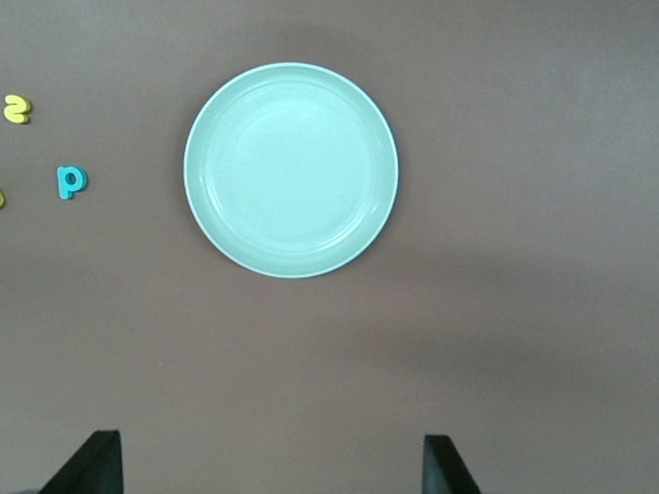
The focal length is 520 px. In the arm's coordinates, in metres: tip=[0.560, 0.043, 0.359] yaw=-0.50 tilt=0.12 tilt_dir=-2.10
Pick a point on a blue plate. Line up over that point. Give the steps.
Blue plate: pixel (291, 166)
Going straight down, the gripper lands at: (297, 233)
Error right in the picture ≈ -0.006 m
Error up in the picture ≈ 0.066 m
Picture right, in the arm's axes = (cos(yaw), sin(yaw)) = (cos(-0.50), sin(-0.50)) = (0.878, -0.479)
Picture up, in the arm's axes = (-sin(yaw), cos(yaw)) = (0.479, 0.878)
Move = error right × picture right + error up × picture up = -0.006 × (0.878, -0.479) + 0.066 × (0.479, 0.878) = (0.026, 0.061) m
New position = tip + move = (0.560, 0.043) + (0.026, 0.061) = (0.586, 0.104) m
Length of the move = √(0.026² + 0.061²) = 0.066 m
Lined up to begin with (within 0.02 m)? 0.066 ≥ 0.02, so no
